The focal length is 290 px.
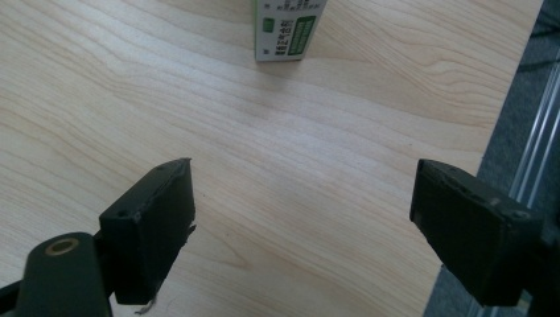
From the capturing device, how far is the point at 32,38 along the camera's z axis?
0.146m

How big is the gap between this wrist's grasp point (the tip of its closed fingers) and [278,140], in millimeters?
48

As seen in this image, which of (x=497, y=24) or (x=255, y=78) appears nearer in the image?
(x=255, y=78)

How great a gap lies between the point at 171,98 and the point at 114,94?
2.9cm

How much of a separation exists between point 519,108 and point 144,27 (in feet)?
3.776

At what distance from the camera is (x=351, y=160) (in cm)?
16.0

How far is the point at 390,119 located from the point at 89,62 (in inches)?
6.54

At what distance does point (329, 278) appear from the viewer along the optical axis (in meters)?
0.152

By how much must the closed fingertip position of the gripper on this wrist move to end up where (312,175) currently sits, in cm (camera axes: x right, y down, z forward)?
(0.9, 0.3, 4.4)

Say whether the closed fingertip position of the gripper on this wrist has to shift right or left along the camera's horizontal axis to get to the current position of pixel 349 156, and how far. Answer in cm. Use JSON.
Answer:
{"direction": "right", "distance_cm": 3.0}

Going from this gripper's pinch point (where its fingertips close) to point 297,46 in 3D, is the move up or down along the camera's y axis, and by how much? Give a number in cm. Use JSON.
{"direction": "up", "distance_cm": 6.3}

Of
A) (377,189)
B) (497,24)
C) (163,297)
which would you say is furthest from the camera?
(497,24)

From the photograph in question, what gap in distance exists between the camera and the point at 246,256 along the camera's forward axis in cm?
14.7

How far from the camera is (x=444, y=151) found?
16.8 cm

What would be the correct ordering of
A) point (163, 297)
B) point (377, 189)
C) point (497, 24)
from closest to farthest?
point (163, 297)
point (377, 189)
point (497, 24)

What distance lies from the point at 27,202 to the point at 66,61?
0.239ft

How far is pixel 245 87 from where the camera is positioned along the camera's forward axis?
0.157 metres

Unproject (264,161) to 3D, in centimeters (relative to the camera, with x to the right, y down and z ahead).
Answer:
(-0.8, 0.2, 15.4)

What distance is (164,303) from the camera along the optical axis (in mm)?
140

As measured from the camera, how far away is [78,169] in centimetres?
14.2

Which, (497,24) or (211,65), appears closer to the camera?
(211,65)

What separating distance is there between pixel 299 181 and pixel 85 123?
0.114 meters

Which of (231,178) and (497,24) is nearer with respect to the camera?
(231,178)

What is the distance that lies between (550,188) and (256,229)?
116.4 centimetres

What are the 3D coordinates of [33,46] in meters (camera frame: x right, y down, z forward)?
(-0.125, -0.057, 0.145)

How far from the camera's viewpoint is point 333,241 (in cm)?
15.4

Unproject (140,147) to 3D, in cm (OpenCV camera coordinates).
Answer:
(-7.1, -0.6, 14.7)
